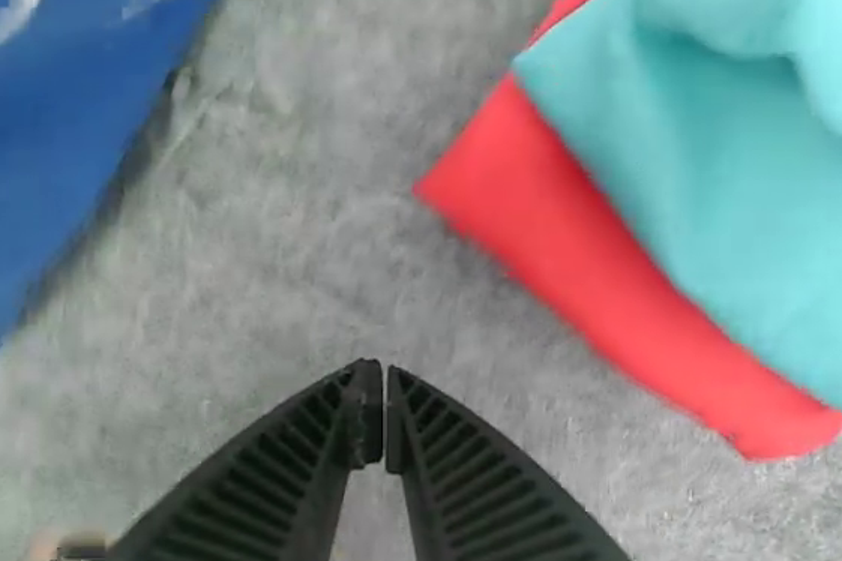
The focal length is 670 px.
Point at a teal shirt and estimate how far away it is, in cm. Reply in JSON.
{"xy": [748, 167], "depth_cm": 18.0}
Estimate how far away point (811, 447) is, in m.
0.208
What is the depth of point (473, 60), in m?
0.227
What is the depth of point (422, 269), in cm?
23.6
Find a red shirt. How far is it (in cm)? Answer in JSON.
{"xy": [583, 273], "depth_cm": 20.1}
